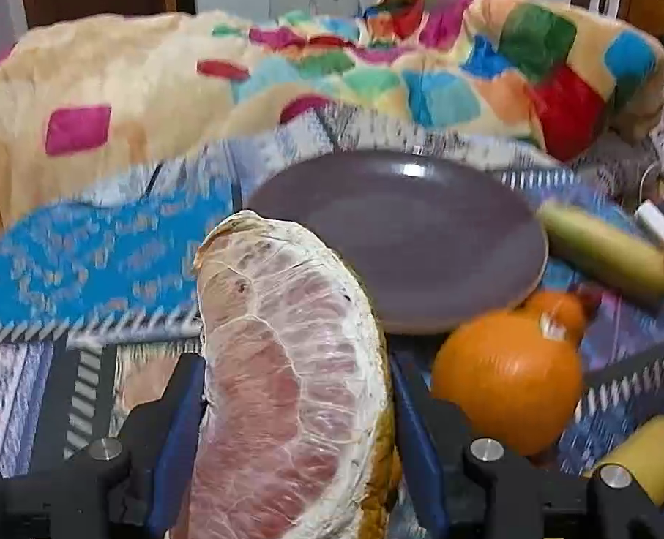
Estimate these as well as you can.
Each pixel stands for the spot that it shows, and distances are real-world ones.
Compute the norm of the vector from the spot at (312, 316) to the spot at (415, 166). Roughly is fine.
26 centimetres.

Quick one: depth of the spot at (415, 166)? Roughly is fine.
34 centimetres.

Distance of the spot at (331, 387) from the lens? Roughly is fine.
10 centimetres.

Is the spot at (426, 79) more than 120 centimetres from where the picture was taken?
No.

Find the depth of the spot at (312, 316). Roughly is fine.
11 centimetres.

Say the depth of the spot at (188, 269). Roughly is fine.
27 centimetres.

